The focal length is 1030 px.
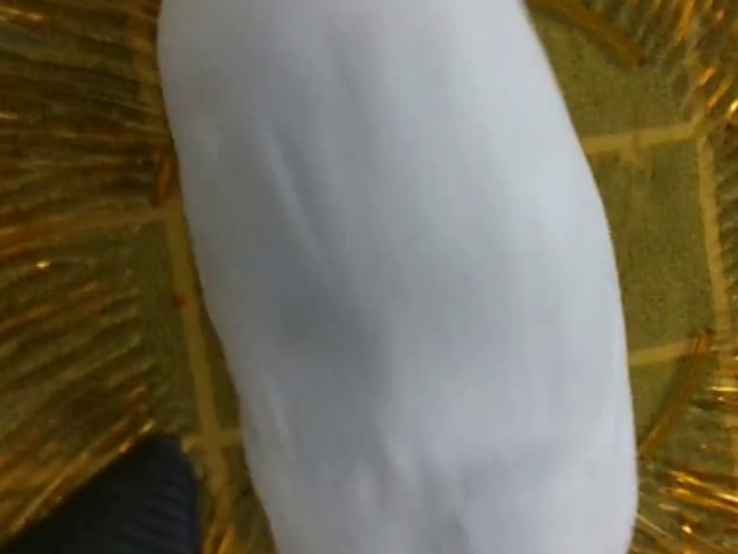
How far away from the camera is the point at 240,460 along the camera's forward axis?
18.1 centimetres

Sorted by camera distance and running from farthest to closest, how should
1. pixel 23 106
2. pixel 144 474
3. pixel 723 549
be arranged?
pixel 723 549 → pixel 23 106 → pixel 144 474

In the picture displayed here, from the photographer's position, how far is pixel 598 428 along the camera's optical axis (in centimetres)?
14.1

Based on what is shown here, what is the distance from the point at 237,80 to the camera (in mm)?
127

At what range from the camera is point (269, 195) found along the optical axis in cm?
12.8

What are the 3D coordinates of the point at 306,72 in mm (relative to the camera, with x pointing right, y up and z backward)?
(-8, 25, -127)

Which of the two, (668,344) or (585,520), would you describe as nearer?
(585,520)

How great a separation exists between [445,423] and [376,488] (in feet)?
0.039

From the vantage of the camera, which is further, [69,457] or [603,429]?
[69,457]

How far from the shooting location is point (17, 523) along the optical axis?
6.93 inches

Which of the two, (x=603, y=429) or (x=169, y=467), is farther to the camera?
(x=603, y=429)

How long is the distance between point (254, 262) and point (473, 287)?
0.028 m

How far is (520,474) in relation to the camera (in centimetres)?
13.5

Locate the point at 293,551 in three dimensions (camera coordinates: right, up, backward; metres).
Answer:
(-0.010, -0.038, -0.145)

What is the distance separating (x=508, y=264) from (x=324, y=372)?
0.090ft

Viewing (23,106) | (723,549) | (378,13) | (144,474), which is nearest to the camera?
(144,474)

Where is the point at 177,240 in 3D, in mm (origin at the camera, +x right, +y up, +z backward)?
(-32, 6, -175)

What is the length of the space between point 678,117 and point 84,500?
0.126 metres

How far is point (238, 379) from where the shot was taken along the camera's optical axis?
0.139 metres

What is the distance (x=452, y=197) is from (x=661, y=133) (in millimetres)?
69

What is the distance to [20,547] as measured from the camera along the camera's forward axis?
9.3 cm

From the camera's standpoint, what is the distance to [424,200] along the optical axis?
0.426ft
